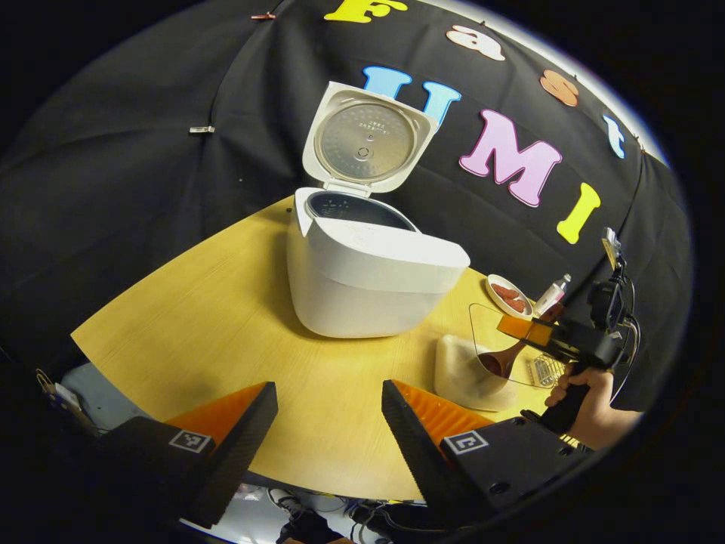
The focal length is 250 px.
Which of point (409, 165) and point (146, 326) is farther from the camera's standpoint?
point (409, 165)

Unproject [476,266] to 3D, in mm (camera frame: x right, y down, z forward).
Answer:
(433, -26, 844)

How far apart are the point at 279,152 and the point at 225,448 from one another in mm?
895

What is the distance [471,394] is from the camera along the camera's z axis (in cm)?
30.5

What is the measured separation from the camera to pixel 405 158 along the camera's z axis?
46.0cm

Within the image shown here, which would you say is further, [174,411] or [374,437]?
[374,437]

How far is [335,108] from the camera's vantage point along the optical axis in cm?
34.0

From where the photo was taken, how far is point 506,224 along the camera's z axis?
74.8 cm

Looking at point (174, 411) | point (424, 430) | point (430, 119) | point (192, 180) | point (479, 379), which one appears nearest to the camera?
point (424, 430)

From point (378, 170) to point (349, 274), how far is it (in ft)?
1.09

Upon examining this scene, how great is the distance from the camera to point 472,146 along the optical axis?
2.107 ft

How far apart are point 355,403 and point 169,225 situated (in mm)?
895

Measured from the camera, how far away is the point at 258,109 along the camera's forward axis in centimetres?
59.7

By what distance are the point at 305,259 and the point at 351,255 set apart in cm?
7.2

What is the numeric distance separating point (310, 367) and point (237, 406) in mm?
210

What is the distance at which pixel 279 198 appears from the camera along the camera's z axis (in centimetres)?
83.1

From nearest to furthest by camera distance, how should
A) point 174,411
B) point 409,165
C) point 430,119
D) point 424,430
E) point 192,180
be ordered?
point 424,430 → point 174,411 → point 430,119 → point 409,165 → point 192,180

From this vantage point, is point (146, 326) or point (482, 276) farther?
point (482, 276)

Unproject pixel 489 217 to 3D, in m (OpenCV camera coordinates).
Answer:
(0.455, -0.214, 0.751)

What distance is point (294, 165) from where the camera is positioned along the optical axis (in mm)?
755

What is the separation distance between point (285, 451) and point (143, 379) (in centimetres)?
20.0

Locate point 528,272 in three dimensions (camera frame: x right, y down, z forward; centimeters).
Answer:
(67.9, -0.3, 81.1)

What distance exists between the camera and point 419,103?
59.5cm
